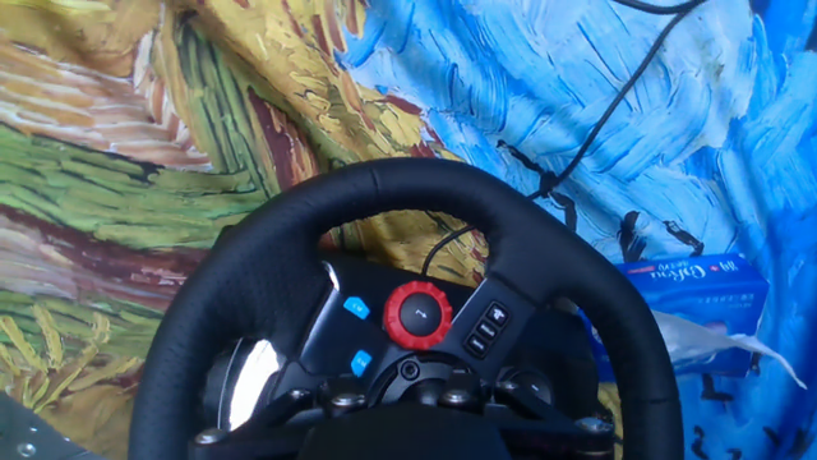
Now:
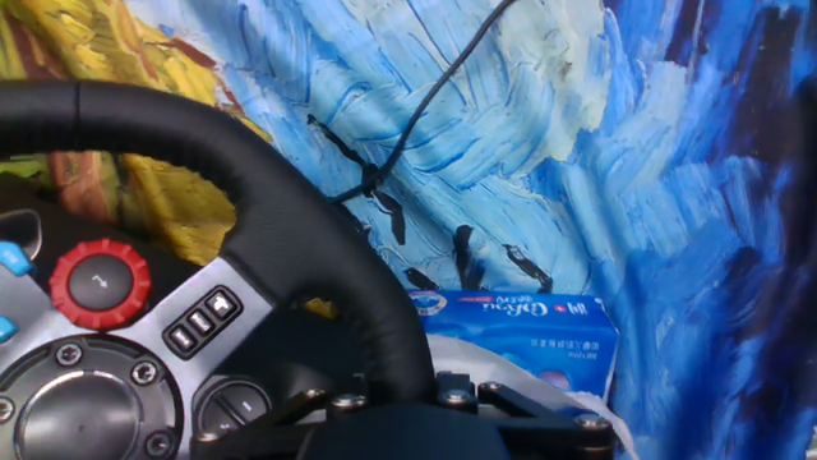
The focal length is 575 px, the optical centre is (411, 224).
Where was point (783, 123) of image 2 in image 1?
out of view
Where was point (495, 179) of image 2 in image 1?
[656, 168]
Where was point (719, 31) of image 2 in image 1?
out of view
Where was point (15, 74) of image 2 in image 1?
[260, 143]
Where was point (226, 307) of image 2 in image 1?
[502, 316]
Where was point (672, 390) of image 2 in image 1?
[800, 318]
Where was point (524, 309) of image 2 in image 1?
[685, 274]
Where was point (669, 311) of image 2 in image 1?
[800, 255]
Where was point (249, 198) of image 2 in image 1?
[503, 230]
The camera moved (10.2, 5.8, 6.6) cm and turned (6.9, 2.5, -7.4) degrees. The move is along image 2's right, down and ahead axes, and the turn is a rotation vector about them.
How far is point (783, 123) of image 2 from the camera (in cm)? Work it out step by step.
Same point in image 1: out of view, so can't triangulate
Estimated depth: about 33.3 cm
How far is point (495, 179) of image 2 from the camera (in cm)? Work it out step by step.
Same point in image 1: (656, 168)
Lens distortion: small
Corrected for the turn = (656, 168) rotated by (-6.9, -2.5, 7.4) degrees = (627, 267)
Shift in x = 627 - 495 = 132 px
Pixels from centre = 627 - 411 = 216 px
Depth = (focal length * move right - pixels from centre * move ahead) / shift = (575 * 10.2 - 216 * 6.6) / 132 = (5865 - 1425.6) / 132 = 4439.4 / 132 = 33.6 cm
